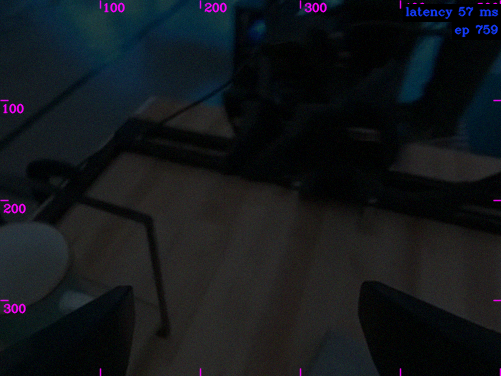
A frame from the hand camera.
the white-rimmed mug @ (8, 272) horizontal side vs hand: Left
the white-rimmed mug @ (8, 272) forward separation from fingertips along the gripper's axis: 199 mm
